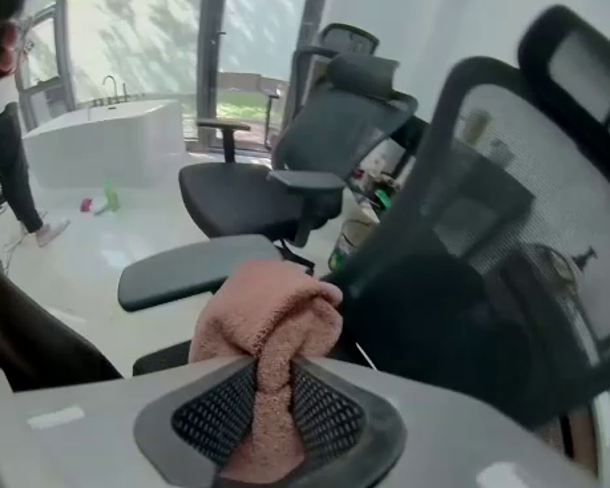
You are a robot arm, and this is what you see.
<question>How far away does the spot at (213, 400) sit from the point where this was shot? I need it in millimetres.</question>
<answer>About 60 mm from the camera.</answer>
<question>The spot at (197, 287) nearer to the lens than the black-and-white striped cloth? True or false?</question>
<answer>I can't tell, because I don't see any black-and-white striped cloth.</answer>
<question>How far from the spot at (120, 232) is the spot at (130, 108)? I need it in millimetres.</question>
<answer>That's roughly 1008 mm.</answer>
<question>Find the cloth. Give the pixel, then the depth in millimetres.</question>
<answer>(263, 313), 97 mm</answer>
